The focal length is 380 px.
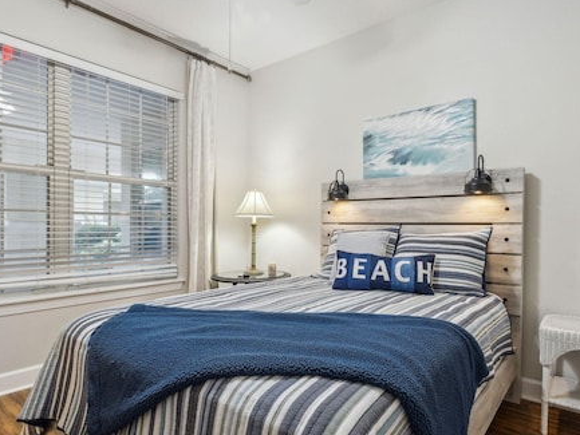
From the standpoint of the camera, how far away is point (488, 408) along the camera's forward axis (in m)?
1.60

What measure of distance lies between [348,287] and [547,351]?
3.62 ft

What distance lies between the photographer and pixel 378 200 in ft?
9.56

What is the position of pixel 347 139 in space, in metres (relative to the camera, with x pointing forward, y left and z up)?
(3.26, -0.51, 0.66)

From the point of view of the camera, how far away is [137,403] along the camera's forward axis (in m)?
1.06

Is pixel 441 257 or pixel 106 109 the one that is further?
pixel 106 109

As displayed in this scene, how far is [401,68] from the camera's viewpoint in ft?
9.65

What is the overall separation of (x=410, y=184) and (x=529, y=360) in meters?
1.41

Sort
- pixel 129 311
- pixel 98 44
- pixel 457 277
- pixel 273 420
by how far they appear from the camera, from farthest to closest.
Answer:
pixel 98 44 > pixel 457 277 > pixel 129 311 > pixel 273 420

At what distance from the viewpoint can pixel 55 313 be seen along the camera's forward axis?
9.30ft

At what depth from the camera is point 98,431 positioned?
121 cm

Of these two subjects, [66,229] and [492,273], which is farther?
[66,229]

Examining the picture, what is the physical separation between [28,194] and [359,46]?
273 cm

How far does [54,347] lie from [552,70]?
9.88ft

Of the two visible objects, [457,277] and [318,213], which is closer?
[457,277]

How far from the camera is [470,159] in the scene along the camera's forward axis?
251 cm

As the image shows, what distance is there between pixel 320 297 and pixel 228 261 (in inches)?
79.6

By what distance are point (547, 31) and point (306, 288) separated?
218 centimetres

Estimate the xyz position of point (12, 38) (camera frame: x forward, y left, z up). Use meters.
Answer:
(2.70, 1.76, 1.14)

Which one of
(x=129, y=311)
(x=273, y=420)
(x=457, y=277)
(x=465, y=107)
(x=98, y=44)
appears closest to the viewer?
(x=273, y=420)

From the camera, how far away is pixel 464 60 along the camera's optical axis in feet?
8.54

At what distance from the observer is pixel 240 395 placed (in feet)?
3.00

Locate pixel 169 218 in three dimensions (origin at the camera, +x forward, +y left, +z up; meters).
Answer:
(3.55, 1.07, -0.02)
